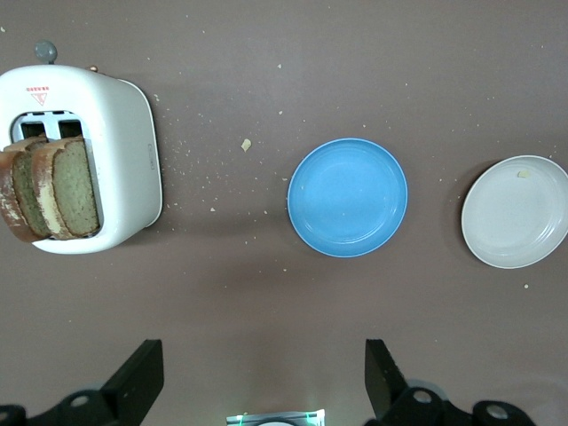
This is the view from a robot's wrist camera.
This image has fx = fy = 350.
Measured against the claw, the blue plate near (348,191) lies right.
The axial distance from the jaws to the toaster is 23.5cm.
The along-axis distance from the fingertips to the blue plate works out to 42.6cm.
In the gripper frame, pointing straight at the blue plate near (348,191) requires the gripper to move up.
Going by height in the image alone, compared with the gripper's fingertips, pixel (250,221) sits higher.
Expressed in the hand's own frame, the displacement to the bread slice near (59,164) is 22.3cm left, 9.9cm up and 19.5cm forward.
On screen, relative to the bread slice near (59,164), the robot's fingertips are lower.
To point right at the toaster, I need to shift 24.8cm left and 17.2cm up.
